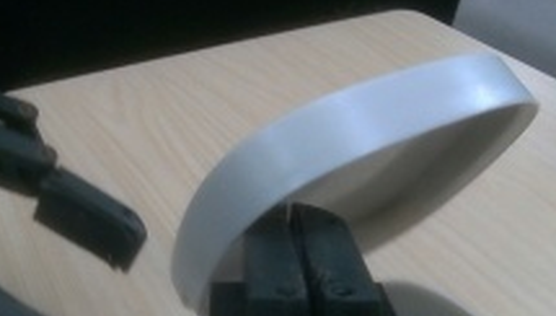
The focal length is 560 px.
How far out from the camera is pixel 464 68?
0.335 ft

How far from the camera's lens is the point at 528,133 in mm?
435

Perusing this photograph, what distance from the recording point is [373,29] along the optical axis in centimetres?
56.2

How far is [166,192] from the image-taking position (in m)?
0.34

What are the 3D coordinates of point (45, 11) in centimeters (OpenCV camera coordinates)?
(-23.4, -14.6, 56.3)

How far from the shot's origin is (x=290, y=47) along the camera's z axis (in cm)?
51.8

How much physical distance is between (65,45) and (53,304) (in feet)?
1.29

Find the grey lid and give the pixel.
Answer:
(363,167)

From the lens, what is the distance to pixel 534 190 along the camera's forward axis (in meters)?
0.38

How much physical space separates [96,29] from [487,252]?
1.528ft

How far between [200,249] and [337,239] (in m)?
0.03

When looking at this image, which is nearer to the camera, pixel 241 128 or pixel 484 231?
pixel 484 231

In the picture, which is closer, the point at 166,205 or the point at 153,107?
the point at 166,205

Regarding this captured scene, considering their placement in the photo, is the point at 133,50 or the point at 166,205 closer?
the point at 166,205

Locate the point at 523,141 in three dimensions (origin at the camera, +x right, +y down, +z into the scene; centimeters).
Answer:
(17.8, -1.1, 42.5)

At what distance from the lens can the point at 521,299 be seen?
296 millimetres

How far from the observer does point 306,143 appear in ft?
0.32

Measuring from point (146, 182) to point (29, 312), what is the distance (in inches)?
7.92
